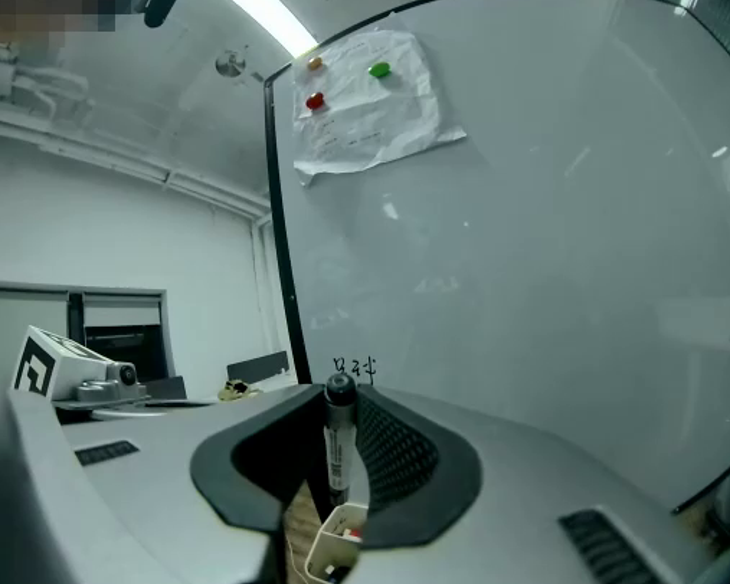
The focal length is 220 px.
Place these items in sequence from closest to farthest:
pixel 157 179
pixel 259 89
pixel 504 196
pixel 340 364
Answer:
pixel 504 196, pixel 340 364, pixel 157 179, pixel 259 89

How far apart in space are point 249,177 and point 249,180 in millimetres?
45

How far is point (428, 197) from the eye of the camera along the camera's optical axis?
201 millimetres

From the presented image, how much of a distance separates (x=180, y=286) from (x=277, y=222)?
2159 mm

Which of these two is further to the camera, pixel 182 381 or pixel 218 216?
pixel 218 216

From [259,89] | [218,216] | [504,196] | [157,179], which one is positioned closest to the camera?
[504,196]

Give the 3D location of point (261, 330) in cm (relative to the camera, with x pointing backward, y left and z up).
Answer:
(-242.7, 124.1, -47.2)

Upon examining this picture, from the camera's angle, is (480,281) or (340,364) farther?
(340,364)

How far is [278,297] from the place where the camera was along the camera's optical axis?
263.3 centimetres

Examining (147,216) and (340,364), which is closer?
(340,364)

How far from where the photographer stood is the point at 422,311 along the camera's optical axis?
8.02 inches

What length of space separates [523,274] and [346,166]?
0.22 m

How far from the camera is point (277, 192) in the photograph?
0.27 m

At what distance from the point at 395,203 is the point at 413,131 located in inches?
3.48

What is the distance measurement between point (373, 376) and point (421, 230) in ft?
0.51

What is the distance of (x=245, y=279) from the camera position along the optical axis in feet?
7.80

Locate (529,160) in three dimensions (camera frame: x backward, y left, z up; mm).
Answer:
(-165, -162, 124)

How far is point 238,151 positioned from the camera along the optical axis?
2155 mm

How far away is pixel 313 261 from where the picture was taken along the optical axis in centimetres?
24.8

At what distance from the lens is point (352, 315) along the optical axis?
0.752ft

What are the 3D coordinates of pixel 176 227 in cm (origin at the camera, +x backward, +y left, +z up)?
(-168.3, 190.5, 63.7)

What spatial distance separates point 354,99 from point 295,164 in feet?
0.40

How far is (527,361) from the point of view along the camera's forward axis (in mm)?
169
